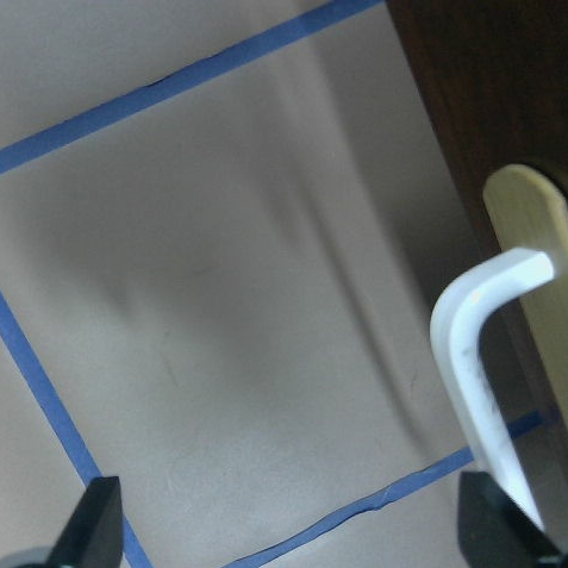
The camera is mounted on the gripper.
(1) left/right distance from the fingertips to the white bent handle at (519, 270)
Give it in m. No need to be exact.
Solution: 0.05 m right
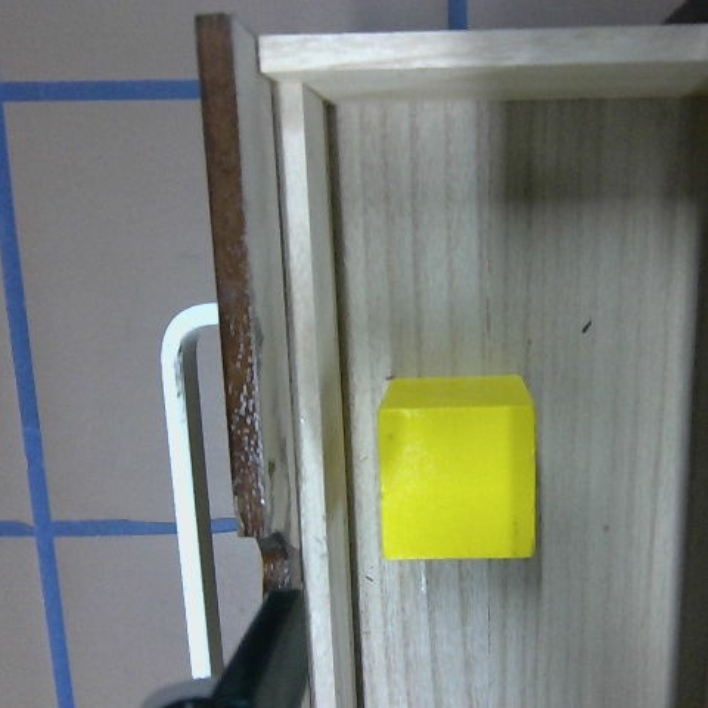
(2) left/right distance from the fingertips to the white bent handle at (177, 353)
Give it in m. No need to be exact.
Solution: 0.10 m left
